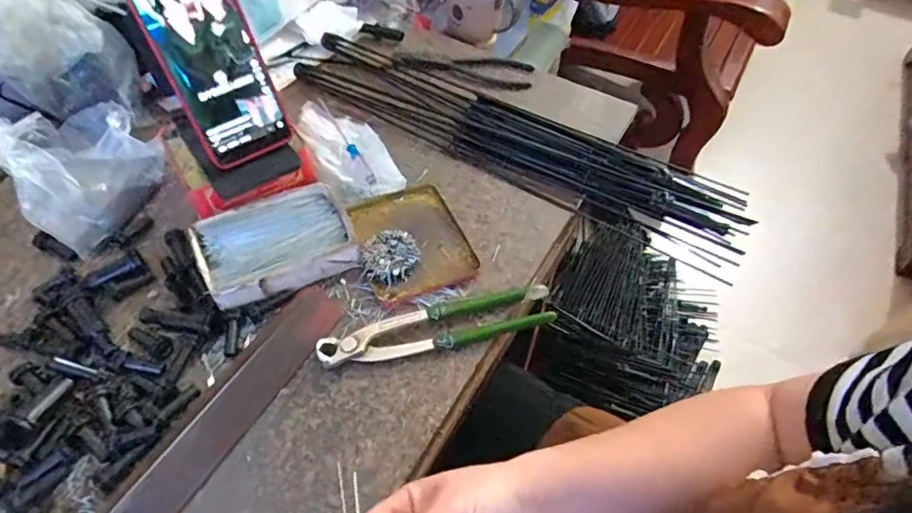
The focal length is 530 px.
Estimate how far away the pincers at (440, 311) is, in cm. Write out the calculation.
Endpoints: (320, 339), (547, 296)
True size ≈ 19.6 cm
Size in pixels = √((547 − 320)² + (339 − 296)²) = 231 px
Depth = focal length × true size ÷ size in pixels = 530 × 19.6 ÷ 231 = 45.0 cm
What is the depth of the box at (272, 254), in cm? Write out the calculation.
Endpoints: (198, 271), (349, 221)
True size ≈ 14.3 cm
Size in pixels = √((349 − 198)² + (271 − 221)²) = 159 px
Depth = focal length × true size ÷ size in pixels = 530 × 14.3 ÷ 159 = 47.7 cm
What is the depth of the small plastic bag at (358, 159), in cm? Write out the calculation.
Endpoints: (308, 101), (369, 198)
True size ≈ 12.0 cm
Size in pixels = √((369 − 308)² + (198 − 101)²) = 115 px
Depth = focal length × true size ÷ size in pixels = 530 × 12.0 ÷ 115 = 55.3 cm
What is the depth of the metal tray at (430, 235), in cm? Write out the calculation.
Endpoints: (372, 289), (476, 253)
True size ≈ 10.5 cm
Size in pixels = √((476 − 372)² + (289 − 253)²) = 110 px
Depth = focal length × true size ÷ size in pixels = 530 × 10.5 ÷ 110 = 50.6 cm
